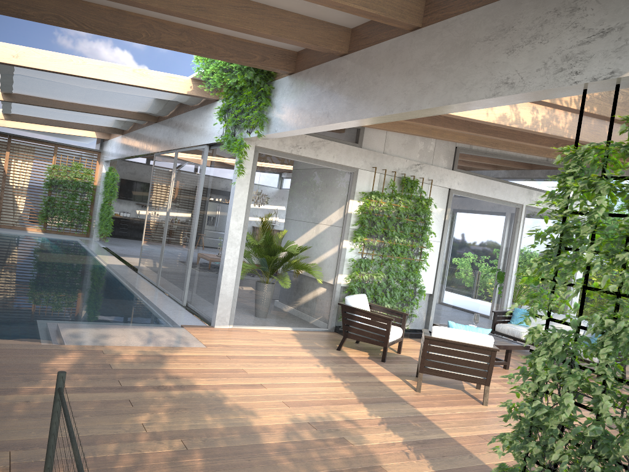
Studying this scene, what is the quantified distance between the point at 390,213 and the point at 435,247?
1360mm

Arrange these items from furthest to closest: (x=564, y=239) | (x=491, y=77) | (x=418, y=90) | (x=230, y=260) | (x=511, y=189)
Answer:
(x=511, y=189) → (x=230, y=260) → (x=418, y=90) → (x=491, y=77) → (x=564, y=239)

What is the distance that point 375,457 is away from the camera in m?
4.11

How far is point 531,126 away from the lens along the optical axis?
7.31m

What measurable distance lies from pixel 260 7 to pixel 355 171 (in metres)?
4.00

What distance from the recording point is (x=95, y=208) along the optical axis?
1900 cm

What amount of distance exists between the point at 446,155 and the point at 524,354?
12.1 ft

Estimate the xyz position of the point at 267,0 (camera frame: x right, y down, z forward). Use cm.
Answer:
(-42, -212, 491)

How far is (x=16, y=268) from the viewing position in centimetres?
1082

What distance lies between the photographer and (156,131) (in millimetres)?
12321

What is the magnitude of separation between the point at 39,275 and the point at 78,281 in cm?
74

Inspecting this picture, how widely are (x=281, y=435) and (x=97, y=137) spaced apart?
52.9 ft

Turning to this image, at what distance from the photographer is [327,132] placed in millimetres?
8417

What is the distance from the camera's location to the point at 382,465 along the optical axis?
13.1 feet

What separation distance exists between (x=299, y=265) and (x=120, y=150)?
391 inches

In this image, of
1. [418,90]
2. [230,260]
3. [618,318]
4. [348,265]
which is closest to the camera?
[618,318]

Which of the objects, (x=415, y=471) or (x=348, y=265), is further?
(x=348, y=265)

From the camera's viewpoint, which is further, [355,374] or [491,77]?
[355,374]

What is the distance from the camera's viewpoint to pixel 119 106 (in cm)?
1113

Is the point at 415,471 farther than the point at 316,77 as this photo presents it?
No

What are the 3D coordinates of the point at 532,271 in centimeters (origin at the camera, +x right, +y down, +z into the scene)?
(132, 21, 329)

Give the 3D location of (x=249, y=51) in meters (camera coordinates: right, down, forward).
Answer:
(-0.74, -2.10, 6.22)

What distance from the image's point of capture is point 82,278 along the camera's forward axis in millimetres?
10776
